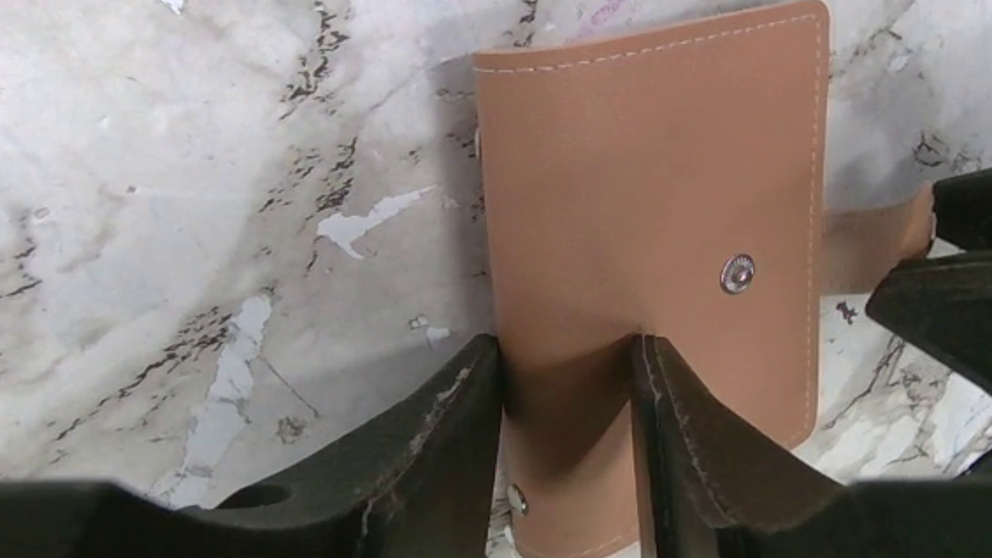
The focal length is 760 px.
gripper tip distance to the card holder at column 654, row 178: 38 mm
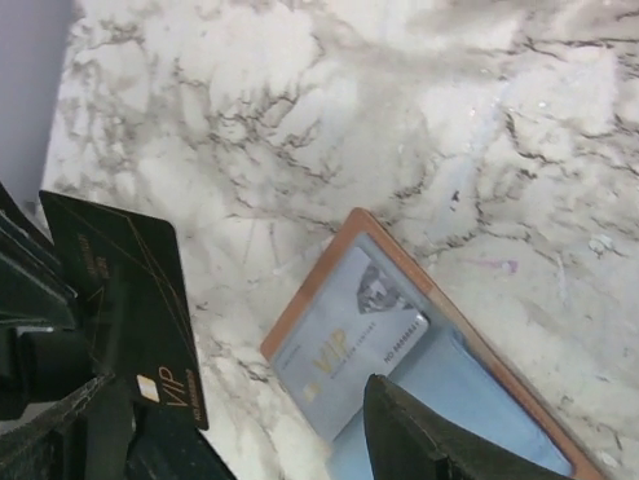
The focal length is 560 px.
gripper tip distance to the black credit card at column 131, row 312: 53 mm
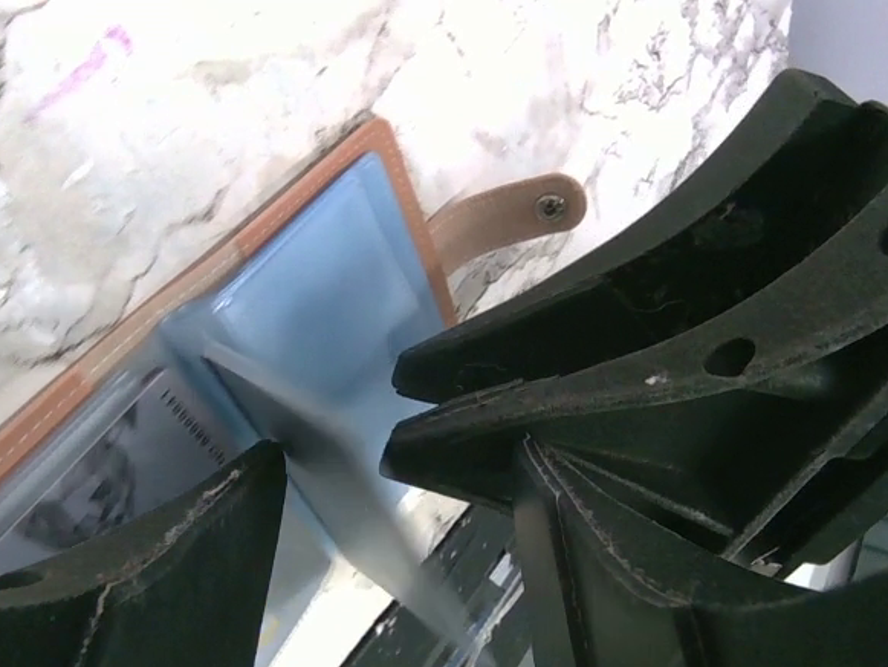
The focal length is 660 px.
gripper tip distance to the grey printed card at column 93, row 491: 66 mm
